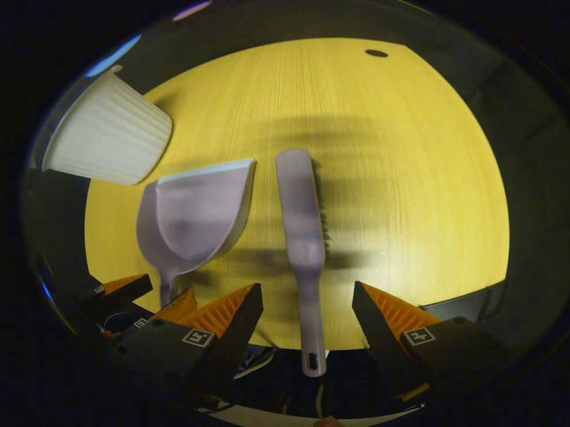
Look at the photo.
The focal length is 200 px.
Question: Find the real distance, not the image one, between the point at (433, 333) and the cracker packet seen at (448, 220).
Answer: I can't see the cracker packet here.

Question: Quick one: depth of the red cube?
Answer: I can't see the red cube here.

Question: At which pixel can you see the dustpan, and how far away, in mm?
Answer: (191, 213), 253 mm

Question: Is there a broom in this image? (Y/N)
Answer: Y

